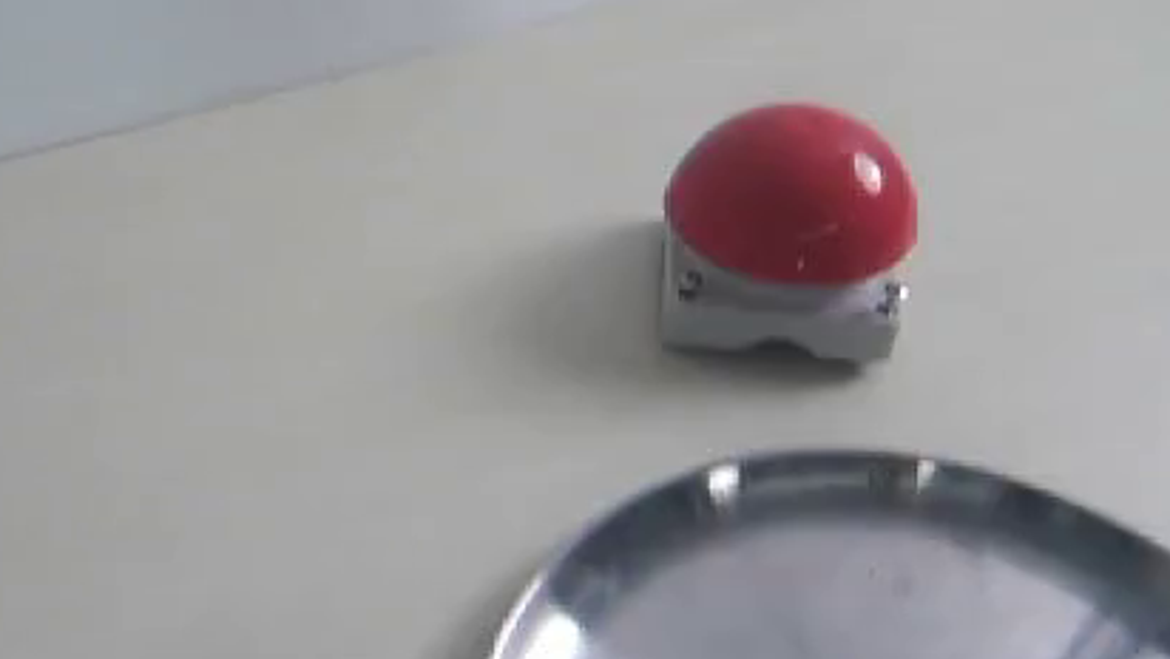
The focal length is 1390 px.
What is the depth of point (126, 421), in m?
0.477
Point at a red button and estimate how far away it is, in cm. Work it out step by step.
Location: (796, 197)
Edges: (668, 195), (912, 195)
Size in pixels = 912 − 668 = 244 px
Actual size ≈ 8.7 cm
Distance = focal length × actual size ÷ size in pixels = 1390 × 8.7 ÷ 244 = 49.6 cm
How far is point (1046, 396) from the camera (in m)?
0.518
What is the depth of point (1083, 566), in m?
0.454
